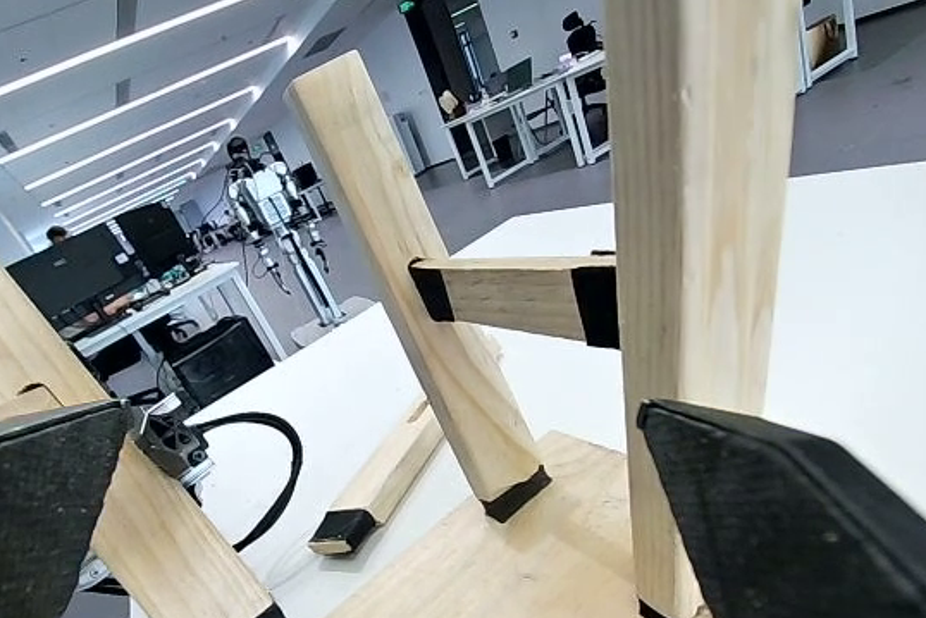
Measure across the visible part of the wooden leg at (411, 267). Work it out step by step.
True span ≈ 22.2 cm
Edges: (319, 67), (522, 504)
Apparent span = √((522 - 319)² + (504 - 67)²) = 482 px
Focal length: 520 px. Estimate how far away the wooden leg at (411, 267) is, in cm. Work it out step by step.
Depth = focal length × true span / apparent span = 520 × 22.2 / 482 = 24.0 cm
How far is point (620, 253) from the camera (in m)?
0.113
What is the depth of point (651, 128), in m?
0.104
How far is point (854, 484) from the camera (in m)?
0.057
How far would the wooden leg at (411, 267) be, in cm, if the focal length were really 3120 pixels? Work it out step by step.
Depth = focal length × true span / apparent span = 3120 × 22.2 / 482 = 143.7 cm
